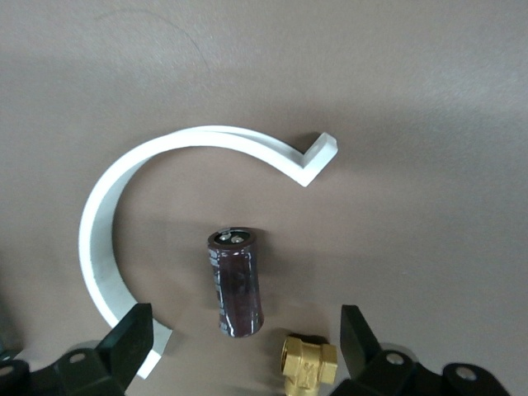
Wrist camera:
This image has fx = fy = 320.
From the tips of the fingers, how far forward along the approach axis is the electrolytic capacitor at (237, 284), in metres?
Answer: 0.021 metres
